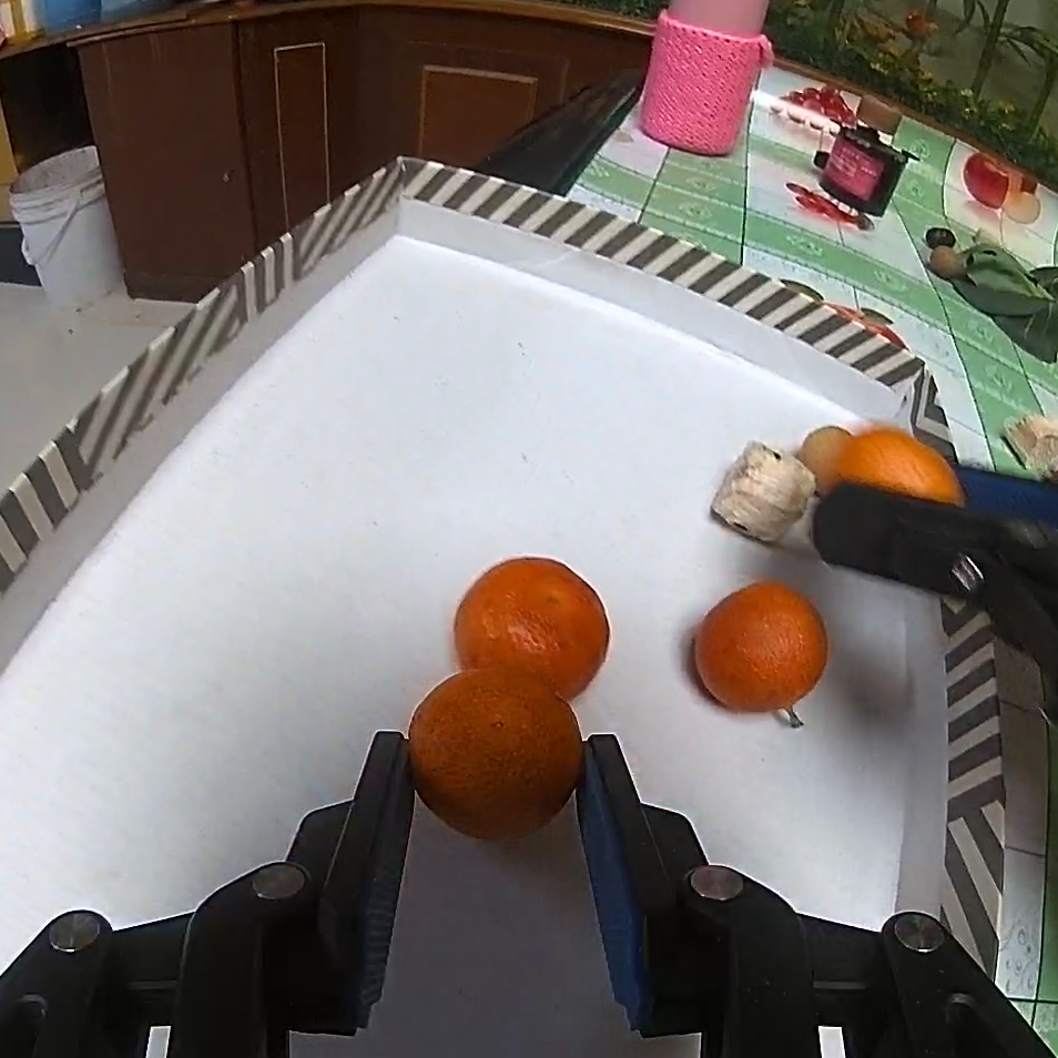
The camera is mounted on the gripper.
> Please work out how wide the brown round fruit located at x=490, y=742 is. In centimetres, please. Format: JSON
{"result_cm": 2.9}
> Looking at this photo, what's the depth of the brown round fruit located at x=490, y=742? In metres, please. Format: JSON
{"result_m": 0.110}
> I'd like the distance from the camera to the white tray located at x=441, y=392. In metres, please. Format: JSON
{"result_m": 0.206}
